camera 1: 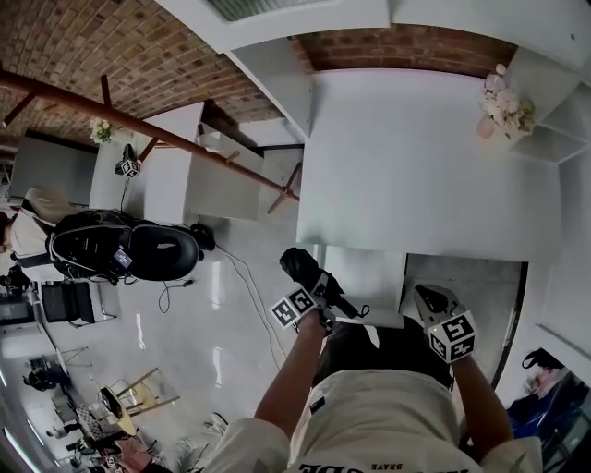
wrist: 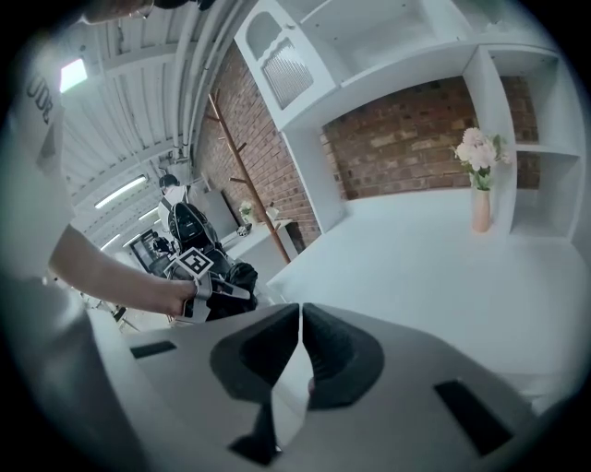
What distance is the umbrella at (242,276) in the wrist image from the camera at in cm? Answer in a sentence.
The estimated depth of the umbrella at (242,276) in the wrist image from the camera is 35.6 cm.

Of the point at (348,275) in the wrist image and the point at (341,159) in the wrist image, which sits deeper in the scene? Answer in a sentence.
Between the point at (341,159) in the wrist image and the point at (348,275) in the wrist image, the one that lies farther from the camera is the point at (341,159) in the wrist image.

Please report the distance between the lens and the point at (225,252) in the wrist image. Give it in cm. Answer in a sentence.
The point at (225,252) in the wrist image appears at a camera distance of 116.3 cm.

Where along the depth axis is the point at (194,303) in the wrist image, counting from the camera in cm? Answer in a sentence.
Measured from the camera, the point at (194,303) in the wrist image is 21.3 cm away.

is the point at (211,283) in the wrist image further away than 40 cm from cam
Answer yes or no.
no

